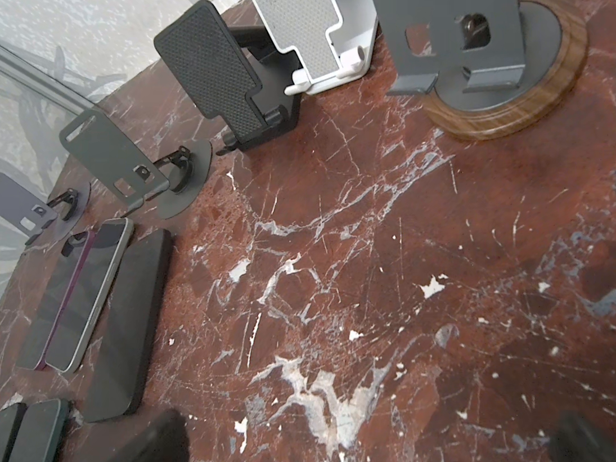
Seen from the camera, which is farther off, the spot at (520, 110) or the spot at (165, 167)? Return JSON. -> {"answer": "spot at (165, 167)"}
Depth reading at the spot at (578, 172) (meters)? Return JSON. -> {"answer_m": 0.157}
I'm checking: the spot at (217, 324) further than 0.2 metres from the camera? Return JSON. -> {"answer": true}
